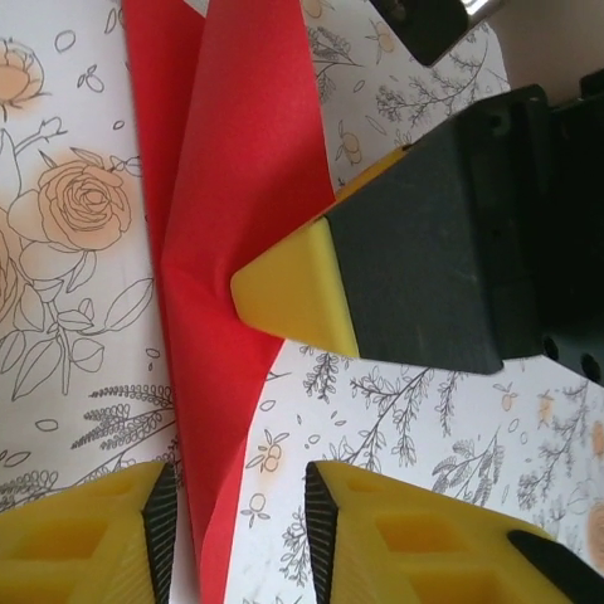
Along the tool axis, the red paper at <251, 169> sits beyond the tool tip by 70 millimetres.
To line the gripper up with the red paper at <251, 169>, it needs to move 3 millimetres right.
The TCP, moving up or down in the tool frame to center on the red paper at <251, 169>, needs to go 46 millimetres up.
